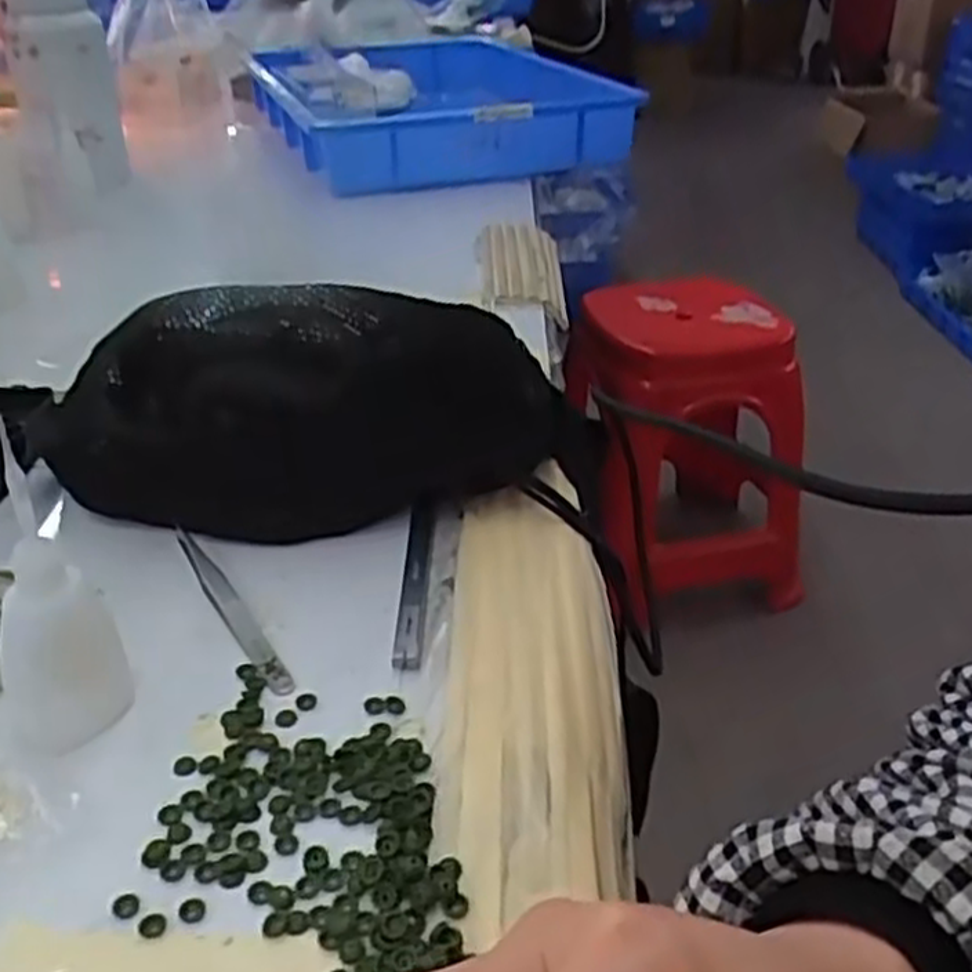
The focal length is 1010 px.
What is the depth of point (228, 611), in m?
0.45
